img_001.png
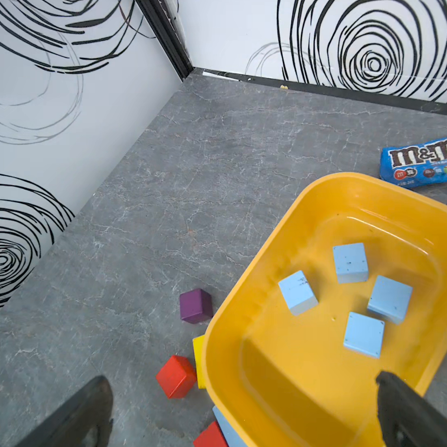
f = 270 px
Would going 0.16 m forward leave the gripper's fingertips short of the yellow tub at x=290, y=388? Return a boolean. false
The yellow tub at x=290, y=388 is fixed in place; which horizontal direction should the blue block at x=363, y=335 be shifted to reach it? left
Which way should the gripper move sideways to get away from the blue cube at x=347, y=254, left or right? left
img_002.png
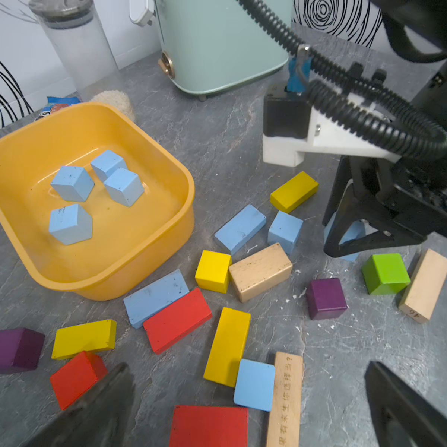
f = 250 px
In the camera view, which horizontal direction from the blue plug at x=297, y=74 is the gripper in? left
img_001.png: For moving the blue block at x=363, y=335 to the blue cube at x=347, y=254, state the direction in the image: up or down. up
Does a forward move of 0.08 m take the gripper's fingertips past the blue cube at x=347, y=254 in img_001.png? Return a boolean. false
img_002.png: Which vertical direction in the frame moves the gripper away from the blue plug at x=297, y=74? down
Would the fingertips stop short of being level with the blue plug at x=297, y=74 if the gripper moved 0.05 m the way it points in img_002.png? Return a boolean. true
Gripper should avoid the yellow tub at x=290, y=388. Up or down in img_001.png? up
